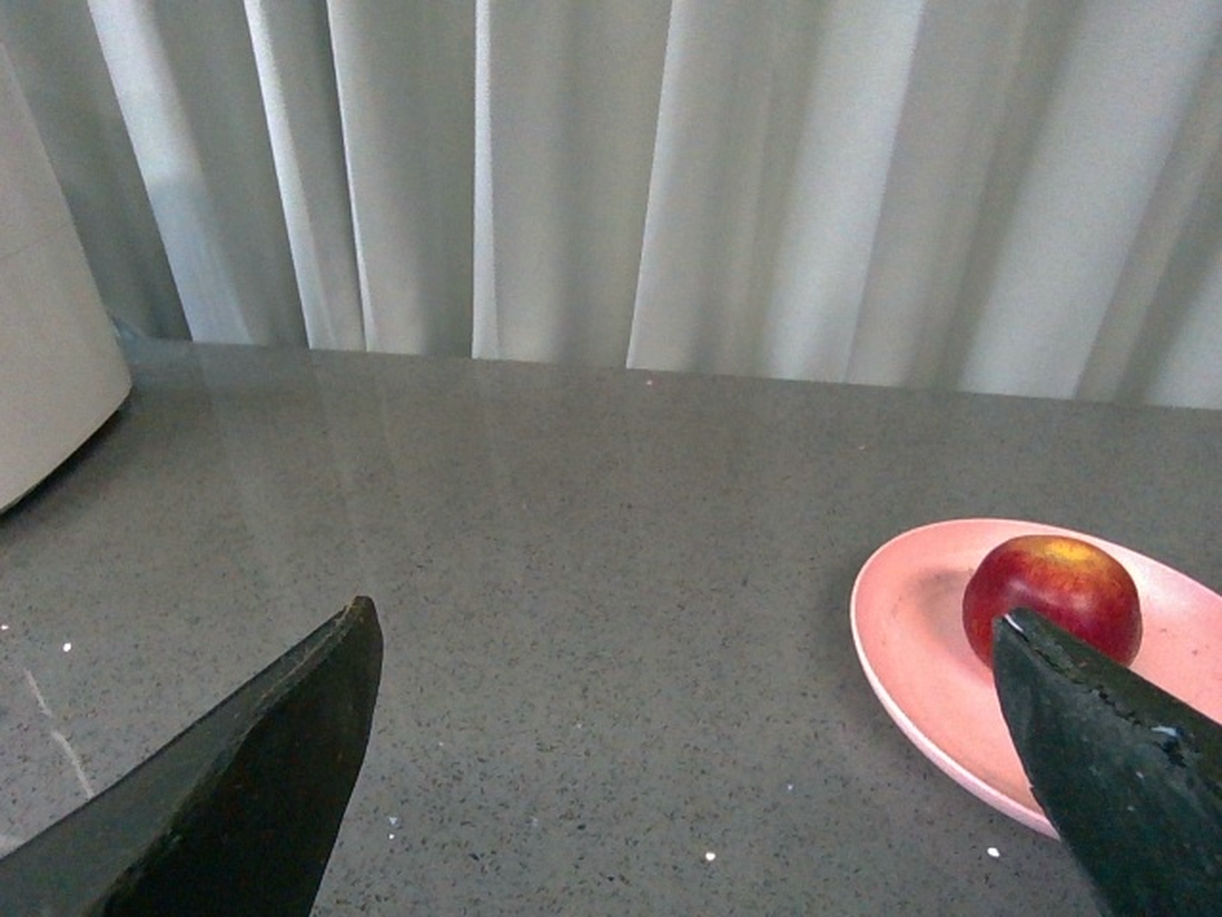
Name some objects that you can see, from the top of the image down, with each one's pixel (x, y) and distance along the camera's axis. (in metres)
white curtain: [984, 195]; 0.635 m
white cylindrical object: [63, 373]; 0.565 m
red apple: [1074, 583]; 0.366 m
pink plate: [911, 644]; 0.425 m

